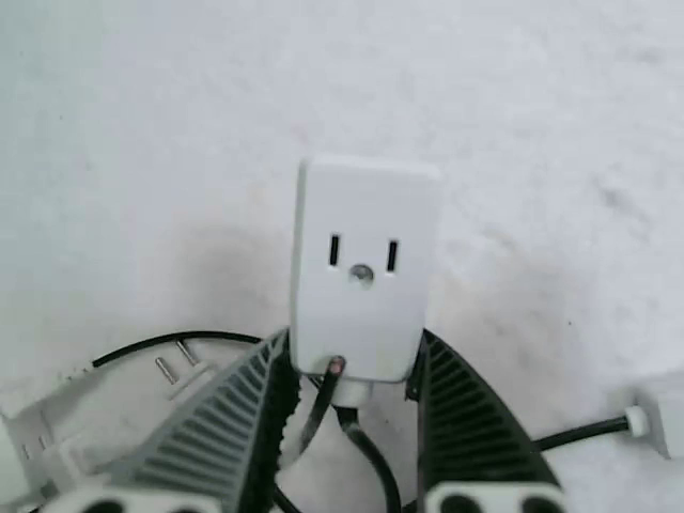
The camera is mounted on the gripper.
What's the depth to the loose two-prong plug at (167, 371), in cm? ~22.0 centimetres.
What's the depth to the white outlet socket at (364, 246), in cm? ~10.3 centimetres.
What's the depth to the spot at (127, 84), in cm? ~21.8 centimetres.
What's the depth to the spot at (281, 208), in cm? ~21.3 centimetres.
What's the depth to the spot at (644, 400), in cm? ~19.5 centimetres.
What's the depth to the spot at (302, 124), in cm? ~21.0 centimetres.
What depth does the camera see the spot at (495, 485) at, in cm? ~7.7 centimetres.
